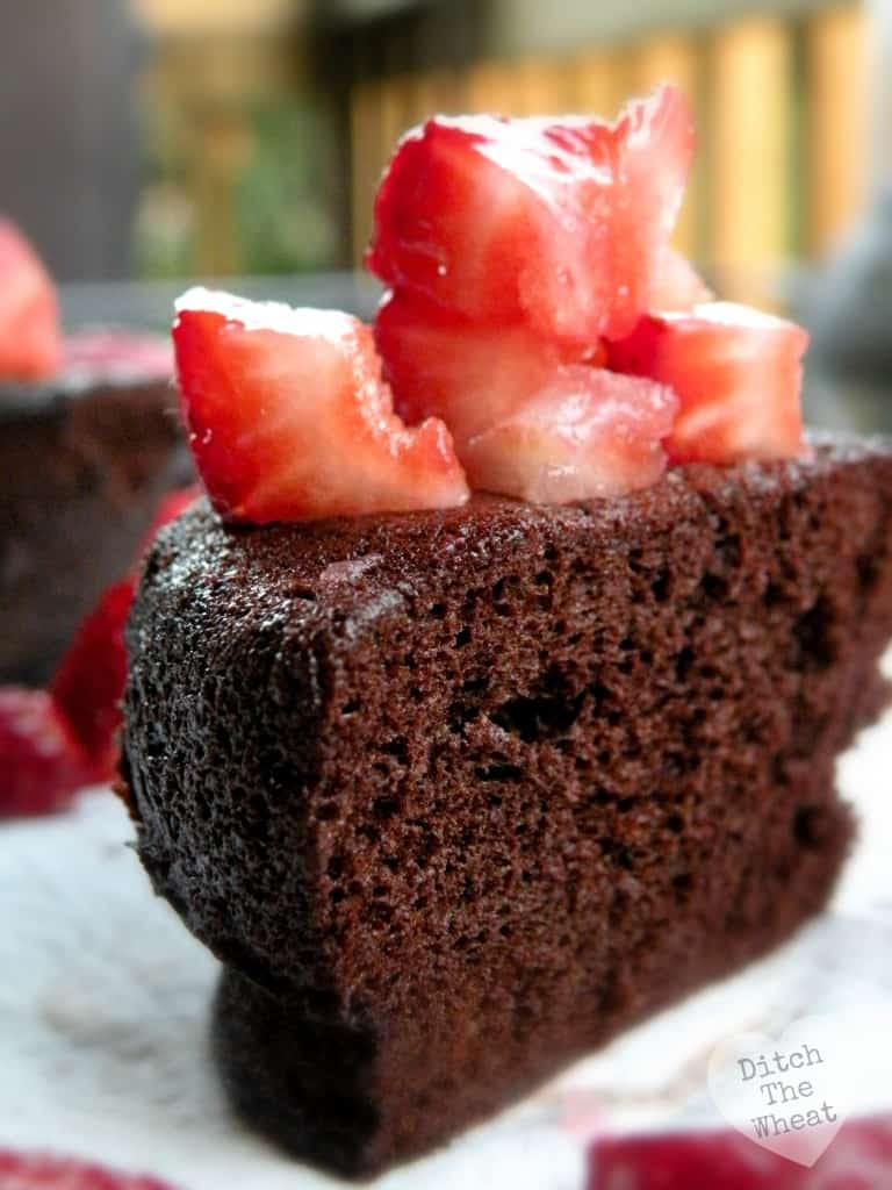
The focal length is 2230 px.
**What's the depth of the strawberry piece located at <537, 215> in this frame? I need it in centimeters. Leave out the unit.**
15.4

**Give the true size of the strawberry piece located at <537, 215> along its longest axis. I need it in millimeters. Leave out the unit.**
22

